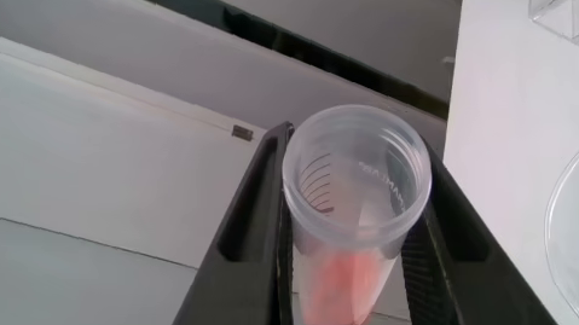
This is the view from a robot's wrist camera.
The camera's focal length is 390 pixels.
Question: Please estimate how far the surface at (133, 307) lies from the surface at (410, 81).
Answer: 123.0 centimetres

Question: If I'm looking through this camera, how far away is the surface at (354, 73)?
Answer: 153.7 centimetres

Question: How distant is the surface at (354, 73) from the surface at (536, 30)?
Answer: 123.1 centimetres

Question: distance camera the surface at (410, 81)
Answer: 153.0 centimetres

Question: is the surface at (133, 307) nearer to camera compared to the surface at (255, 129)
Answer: No

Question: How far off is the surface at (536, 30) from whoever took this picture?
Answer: 33.0 centimetres

